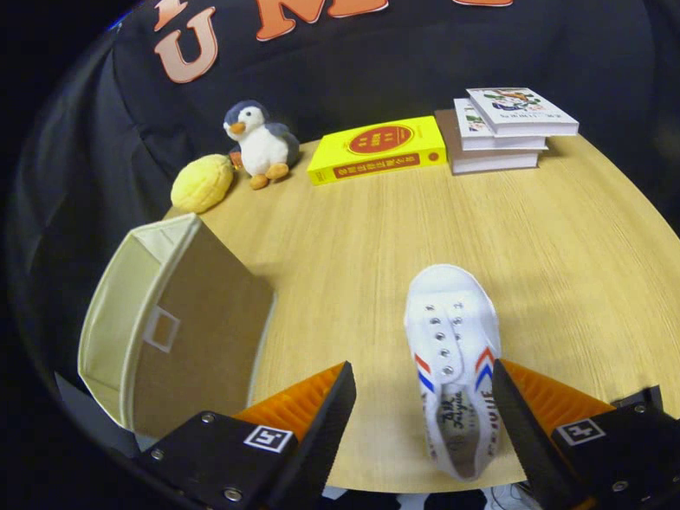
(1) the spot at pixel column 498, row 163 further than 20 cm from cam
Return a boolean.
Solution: true
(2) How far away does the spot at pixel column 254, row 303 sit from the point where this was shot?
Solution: 33.2 cm
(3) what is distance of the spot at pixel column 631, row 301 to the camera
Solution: 18.3 cm
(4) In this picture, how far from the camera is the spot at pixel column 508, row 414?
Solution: 9.0 cm
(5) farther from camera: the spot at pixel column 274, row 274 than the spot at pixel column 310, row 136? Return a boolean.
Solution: false
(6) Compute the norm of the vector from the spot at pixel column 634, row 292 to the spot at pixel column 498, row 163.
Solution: 31.6 cm
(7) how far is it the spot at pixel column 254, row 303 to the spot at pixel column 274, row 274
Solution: 8.5 cm
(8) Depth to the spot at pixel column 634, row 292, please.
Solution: 18.8 cm
